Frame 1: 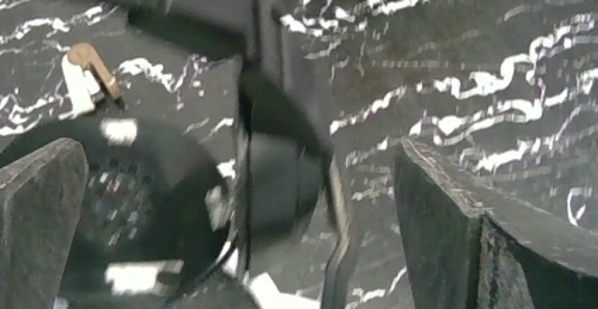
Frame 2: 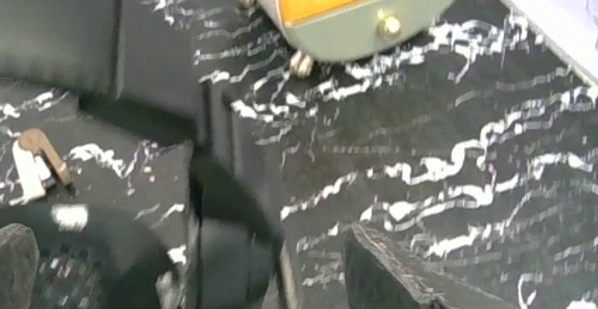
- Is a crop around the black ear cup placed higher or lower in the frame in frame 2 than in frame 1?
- lower
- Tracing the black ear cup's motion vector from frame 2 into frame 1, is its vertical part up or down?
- up
